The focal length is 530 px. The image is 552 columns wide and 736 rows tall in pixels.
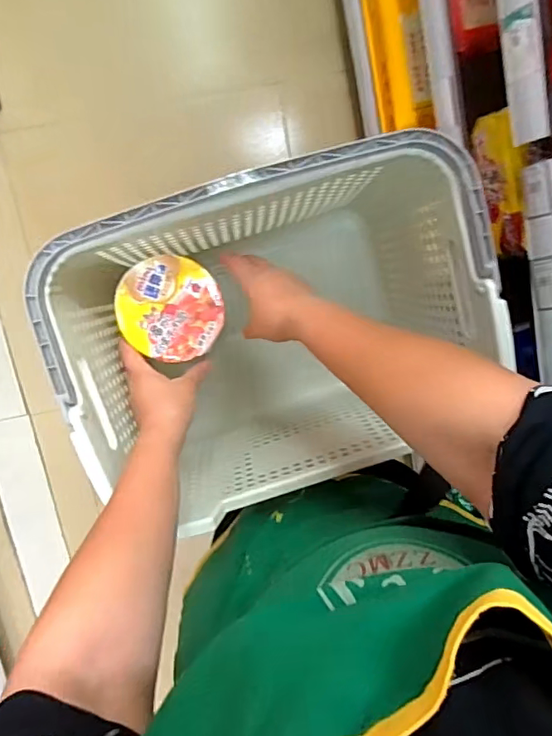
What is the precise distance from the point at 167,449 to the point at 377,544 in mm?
201

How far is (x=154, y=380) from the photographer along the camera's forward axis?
0.506 metres

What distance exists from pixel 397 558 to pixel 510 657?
0.447ft

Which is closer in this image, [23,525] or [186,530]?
[186,530]

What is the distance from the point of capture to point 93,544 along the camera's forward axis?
368 millimetres

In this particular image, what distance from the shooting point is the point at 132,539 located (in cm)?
38.1

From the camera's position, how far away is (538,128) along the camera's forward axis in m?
0.584

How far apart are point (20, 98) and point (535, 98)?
0.951m

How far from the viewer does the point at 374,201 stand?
0.669 meters

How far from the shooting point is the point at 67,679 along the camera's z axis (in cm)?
29.3

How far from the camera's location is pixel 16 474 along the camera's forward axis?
1221 millimetres

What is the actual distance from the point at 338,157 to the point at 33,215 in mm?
890

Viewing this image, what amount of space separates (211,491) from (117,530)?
18.0 centimetres

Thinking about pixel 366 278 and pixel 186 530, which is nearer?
pixel 186 530

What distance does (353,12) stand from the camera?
955 millimetres

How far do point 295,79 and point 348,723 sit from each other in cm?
115.6

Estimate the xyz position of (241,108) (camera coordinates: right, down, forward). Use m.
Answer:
(-0.073, -0.550, 1.118)

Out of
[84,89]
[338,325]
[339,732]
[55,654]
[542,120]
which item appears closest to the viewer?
[339,732]

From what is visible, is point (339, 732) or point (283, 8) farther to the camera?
point (283, 8)

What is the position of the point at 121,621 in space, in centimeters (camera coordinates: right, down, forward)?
(-9.9, 16.2, 33.8)

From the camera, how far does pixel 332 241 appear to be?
717mm

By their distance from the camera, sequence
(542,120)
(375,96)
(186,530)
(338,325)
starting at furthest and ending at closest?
(375,96) > (542,120) > (186,530) > (338,325)

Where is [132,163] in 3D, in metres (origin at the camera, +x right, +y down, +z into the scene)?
(-0.313, -0.444, 1.148)
